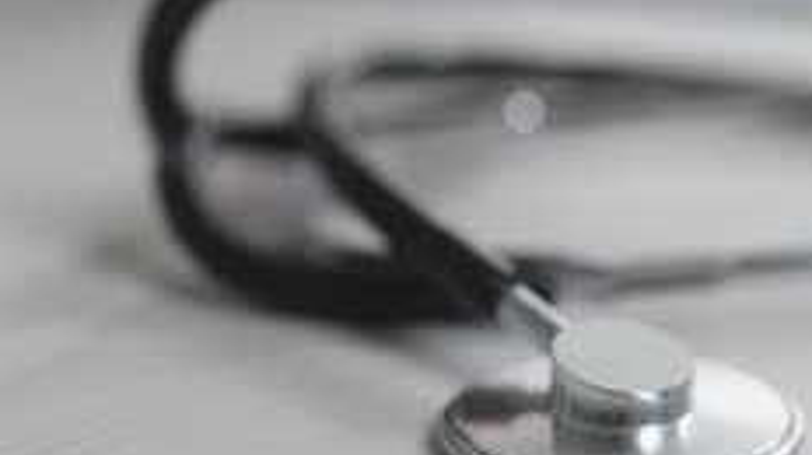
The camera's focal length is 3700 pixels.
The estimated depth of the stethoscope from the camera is 467 millimeters.
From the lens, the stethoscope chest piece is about 462 millimeters away.
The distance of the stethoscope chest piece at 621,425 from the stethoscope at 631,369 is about 8 millimeters.
